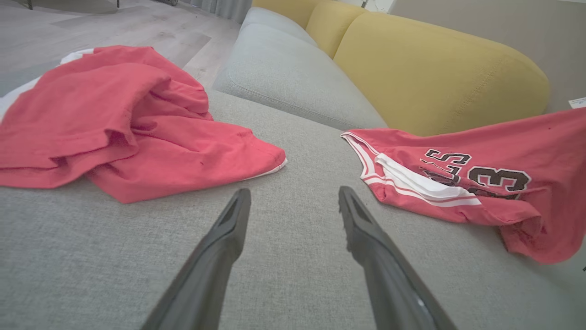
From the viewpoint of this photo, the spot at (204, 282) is 0.062 m away.
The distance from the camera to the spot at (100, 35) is 1.227 m.
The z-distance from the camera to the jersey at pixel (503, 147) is 0.340 m.
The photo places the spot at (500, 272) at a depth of 0.276 m.
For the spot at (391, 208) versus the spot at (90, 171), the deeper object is the spot at (391, 208).
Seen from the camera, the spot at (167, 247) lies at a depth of 0.156 m.
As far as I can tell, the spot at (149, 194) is 0.170 m from the camera.
